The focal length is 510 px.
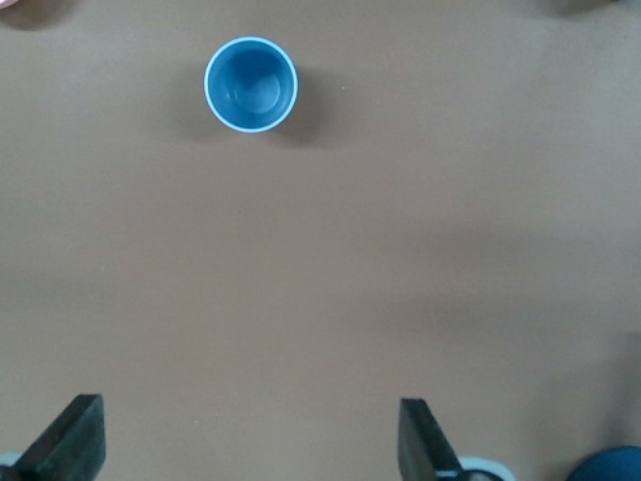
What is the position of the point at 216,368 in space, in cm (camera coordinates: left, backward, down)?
(12.5, -60.1, 15.4)

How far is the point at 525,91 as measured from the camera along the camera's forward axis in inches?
20.95

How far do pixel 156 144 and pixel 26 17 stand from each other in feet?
0.607

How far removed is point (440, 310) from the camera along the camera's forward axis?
23.27 inches

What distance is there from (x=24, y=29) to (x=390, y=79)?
0.387 meters

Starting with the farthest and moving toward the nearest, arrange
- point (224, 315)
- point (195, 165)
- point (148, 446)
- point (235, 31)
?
point (148, 446), point (224, 315), point (195, 165), point (235, 31)

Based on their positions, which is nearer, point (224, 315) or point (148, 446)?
point (224, 315)

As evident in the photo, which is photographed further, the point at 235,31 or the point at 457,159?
the point at 457,159

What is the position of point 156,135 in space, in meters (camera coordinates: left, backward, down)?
(0.177, -0.530, -0.113)

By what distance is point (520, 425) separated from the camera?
632 millimetres

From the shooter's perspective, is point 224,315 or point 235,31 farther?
point 224,315

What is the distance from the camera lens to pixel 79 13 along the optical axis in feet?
1.628

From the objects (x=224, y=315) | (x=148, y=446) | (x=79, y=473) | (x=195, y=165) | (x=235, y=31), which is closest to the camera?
(x=79, y=473)

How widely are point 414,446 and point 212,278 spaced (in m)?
0.466

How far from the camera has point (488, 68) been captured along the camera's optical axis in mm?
525

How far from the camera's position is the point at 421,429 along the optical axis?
13.0 cm

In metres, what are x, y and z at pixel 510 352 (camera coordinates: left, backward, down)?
(-0.222, -0.607, 0.132)

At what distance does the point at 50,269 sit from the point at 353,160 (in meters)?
0.369

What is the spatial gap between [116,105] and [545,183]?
47.0 cm

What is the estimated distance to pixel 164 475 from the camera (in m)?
0.638

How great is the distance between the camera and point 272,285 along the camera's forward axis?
57.7 cm

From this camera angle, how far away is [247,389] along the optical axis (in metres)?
0.610

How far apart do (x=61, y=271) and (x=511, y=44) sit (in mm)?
551
